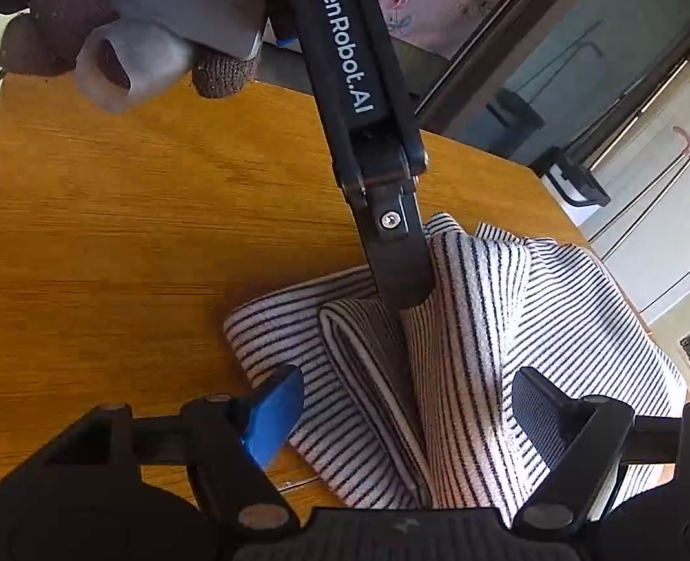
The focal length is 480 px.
How far off is pixel (516, 111) from whoever took this picture? Roughly 1.72 meters
Say which is nearer to the lens: pixel (645, 239) or pixel (98, 379). Pixel (98, 379)
Work out whether pixel (582, 74) or pixel (191, 190) is the more distant one. Pixel (582, 74)
I'd like the distance from the camera to pixel (670, 134). Roughly 1.56 meters
How far away does pixel (637, 159) sit from the point where this was shot? Roughly 1.68 meters
